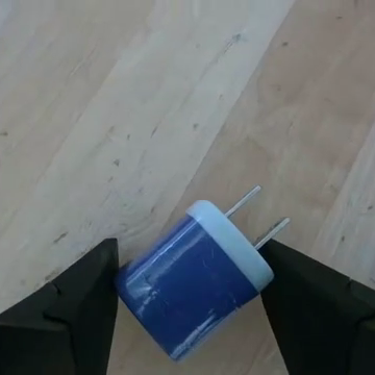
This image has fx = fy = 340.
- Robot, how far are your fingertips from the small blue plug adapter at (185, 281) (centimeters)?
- Roughly 2.9 cm.
